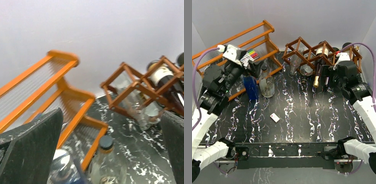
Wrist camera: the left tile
Which is nearest the camera out of the spot at (56, 130) and the capped bottle at pixel (106, 161)?
A) the spot at (56, 130)
B) the capped bottle at pixel (106, 161)
A)
What's the camera's distance to the spot at (154, 39)?
A) 775 mm
B) 165 mm
C) 357 mm
D) 1680 mm
A)
How far do you reckon the spot at (56, 130) is from the capped bottle at pixel (106, 161)?
A) 232 mm
B) 893 mm
C) 455 mm
A)
